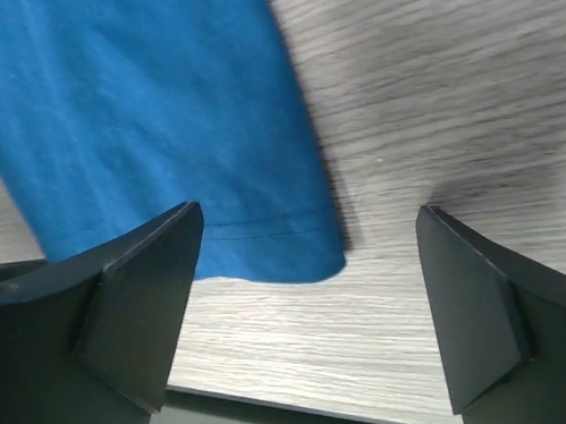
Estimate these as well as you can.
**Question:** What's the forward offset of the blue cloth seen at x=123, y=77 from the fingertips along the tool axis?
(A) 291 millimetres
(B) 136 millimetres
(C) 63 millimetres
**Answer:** C

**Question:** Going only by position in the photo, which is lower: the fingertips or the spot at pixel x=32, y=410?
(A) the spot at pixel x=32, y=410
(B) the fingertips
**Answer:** A

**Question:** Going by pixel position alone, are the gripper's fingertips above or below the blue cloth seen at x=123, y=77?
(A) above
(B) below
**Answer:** B

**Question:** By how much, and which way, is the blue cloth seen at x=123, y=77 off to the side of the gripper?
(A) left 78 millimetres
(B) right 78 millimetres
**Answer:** A

